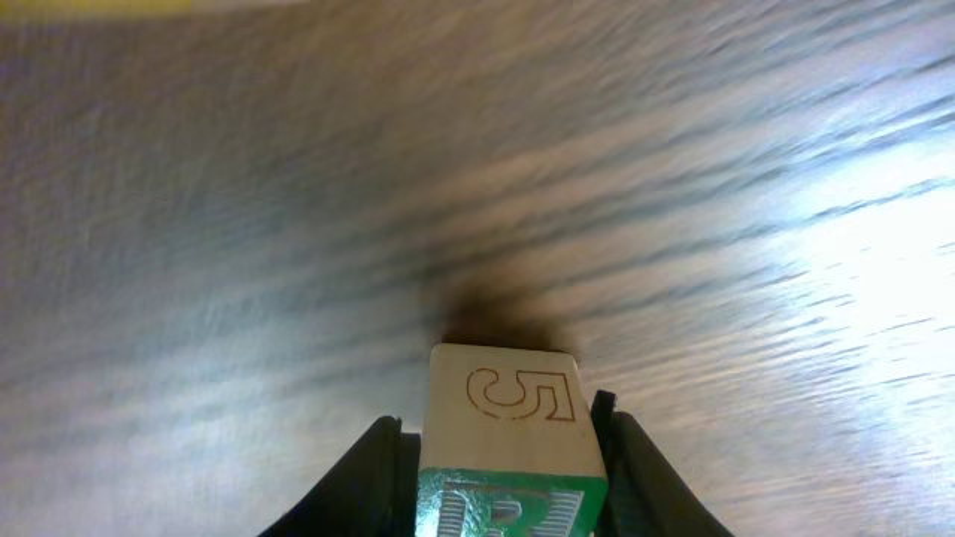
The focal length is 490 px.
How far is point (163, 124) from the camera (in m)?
0.083
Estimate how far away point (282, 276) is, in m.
0.097
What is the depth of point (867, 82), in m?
0.072
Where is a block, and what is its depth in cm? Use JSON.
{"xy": [512, 476], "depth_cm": 7.4}
